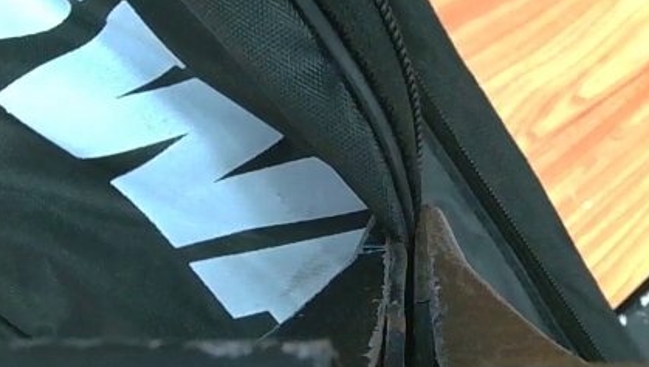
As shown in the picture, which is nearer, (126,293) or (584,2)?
(126,293)

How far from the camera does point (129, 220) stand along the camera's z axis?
0.203 m

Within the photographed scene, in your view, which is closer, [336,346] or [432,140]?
[336,346]

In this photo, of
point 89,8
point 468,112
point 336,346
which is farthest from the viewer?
point 468,112

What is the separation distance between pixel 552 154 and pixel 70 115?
15.8cm

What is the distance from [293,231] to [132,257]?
0.047 meters

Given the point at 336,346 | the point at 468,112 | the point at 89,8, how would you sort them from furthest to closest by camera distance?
the point at 468,112, the point at 89,8, the point at 336,346

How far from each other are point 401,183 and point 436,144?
3.82 inches

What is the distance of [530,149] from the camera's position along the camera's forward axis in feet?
0.767

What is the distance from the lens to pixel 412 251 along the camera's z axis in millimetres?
114

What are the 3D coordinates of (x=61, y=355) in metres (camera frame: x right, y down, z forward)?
(-0.013, 0.009, 0.036)

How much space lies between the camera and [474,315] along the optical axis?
8.6 centimetres

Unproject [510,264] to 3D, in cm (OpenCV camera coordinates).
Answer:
(6.6, 2.9, 23.3)

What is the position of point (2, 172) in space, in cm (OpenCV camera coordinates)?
(-8.5, -0.3, 19.2)

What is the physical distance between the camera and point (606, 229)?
24.2 cm

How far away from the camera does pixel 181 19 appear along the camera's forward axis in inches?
7.60

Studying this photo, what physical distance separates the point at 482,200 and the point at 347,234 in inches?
2.02

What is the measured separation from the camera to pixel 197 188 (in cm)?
20.6

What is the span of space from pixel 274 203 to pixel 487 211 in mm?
74

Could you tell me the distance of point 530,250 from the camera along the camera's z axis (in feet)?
0.747

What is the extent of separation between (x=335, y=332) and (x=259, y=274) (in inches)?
5.18

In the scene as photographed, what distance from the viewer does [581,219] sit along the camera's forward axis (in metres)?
0.239
